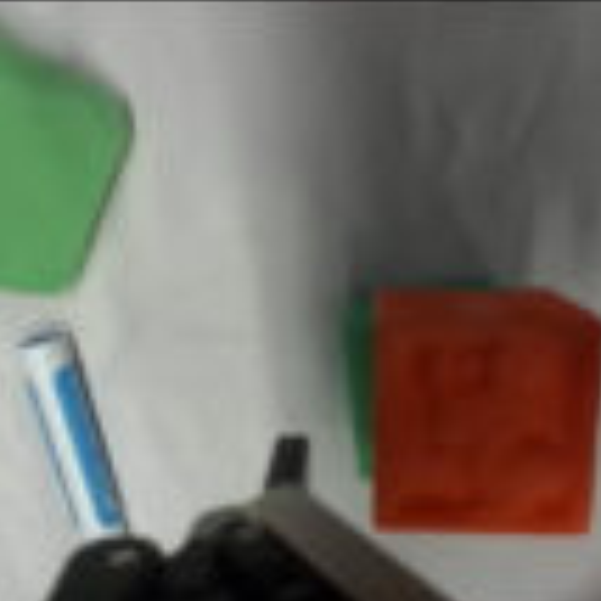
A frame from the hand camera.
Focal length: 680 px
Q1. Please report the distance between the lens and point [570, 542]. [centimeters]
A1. 26.1

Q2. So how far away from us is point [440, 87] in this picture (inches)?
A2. 9.4

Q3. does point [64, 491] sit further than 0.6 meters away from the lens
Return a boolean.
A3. False

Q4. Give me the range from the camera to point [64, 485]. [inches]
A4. 10.5

